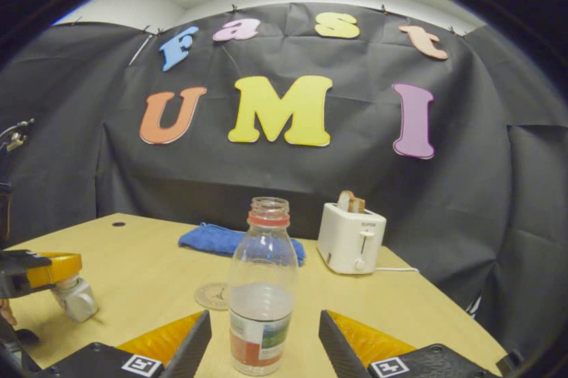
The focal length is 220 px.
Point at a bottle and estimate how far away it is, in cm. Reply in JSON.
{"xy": [263, 277], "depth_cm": 15.9}
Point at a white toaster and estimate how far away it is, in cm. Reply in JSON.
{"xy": [351, 231], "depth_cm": 47.5}
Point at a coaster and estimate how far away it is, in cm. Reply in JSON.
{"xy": [208, 294], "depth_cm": 36.2}
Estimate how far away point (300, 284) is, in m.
0.446
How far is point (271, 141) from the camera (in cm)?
69.8
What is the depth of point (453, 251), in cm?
55.8
